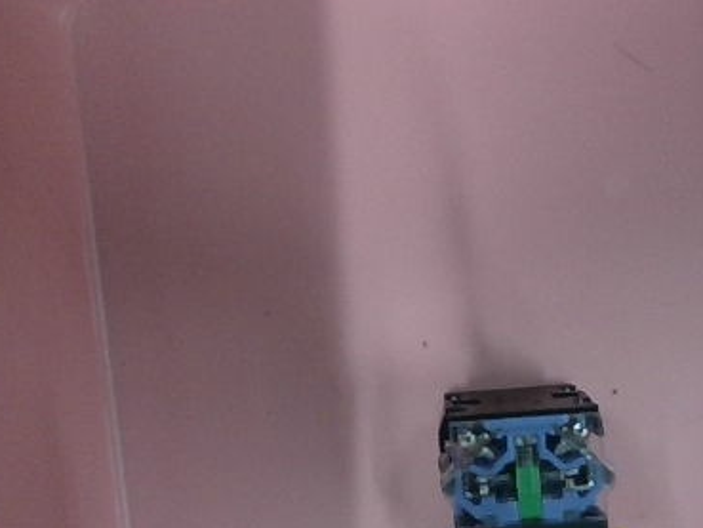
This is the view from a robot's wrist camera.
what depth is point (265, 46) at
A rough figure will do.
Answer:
Its depth is about 21 cm.
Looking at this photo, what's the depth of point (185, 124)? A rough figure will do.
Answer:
I'd say 21 cm.
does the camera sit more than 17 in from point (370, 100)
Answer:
No.
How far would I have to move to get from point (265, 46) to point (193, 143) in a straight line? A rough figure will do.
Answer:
The distance is about 3 cm.
